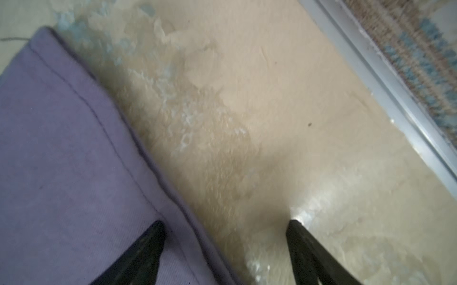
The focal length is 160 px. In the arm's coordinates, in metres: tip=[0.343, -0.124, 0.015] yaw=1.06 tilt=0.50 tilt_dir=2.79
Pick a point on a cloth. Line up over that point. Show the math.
Cloth: at (86, 191)
Spot straight below the gripper: (224, 227)
Offset right in the image: about -0.088 m
Offset up in the image: about 0.020 m
Image right, in the arm's axes = (cos(yaw), sin(yaw)) = (cos(1.06), sin(1.06)) = (0.489, 0.872)
Image up, in the arm's axes = (-sin(yaw), cos(yaw)) = (-0.872, 0.489)
Move = offset right * image right + offset up * image up = -0.088 * (0.489, 0.872) + 0.020 * (-0.872, 0.489) = (-0.060, -0.067) m
Goal = tip + move = (0.343, -0.124) + (-0.060, -0.067) = (0.283, -0.191) m
Length of the move = sqrt((-0.060)^2 + (-0.067)^2) = 0.090 m
Lined up before moving (within 0.02 m)? 0.090 >= 0.02, so no
